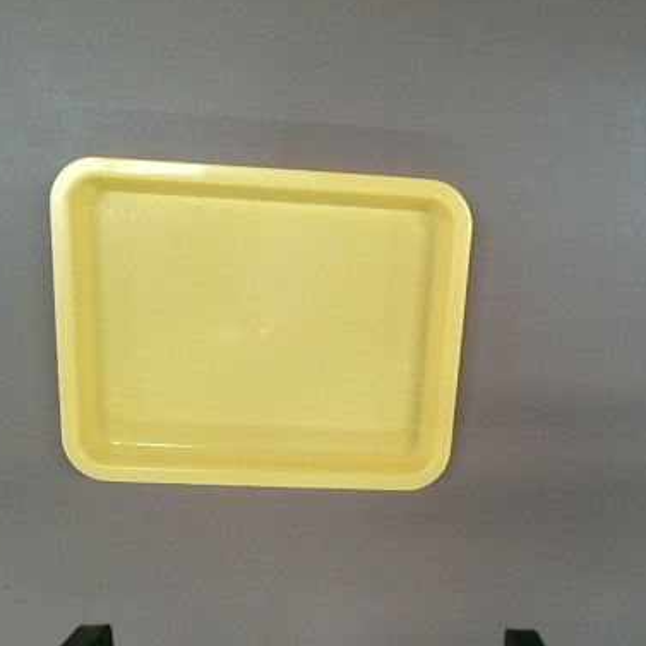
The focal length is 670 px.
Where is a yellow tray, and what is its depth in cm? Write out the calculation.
Position in the image: (259, 323)
Edges: (57, 316), (460, 340)
Apparent size = sqrt((460 - 57)^2 + (340 - 316)^2) = 404 px
Physical size: about 33.3 cm
Distance = focal length * physical size / apparent size = 670 * 33.3 / 404 = 55.2 cm
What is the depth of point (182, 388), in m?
0.582
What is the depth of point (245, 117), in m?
0.530
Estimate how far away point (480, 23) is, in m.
0.522
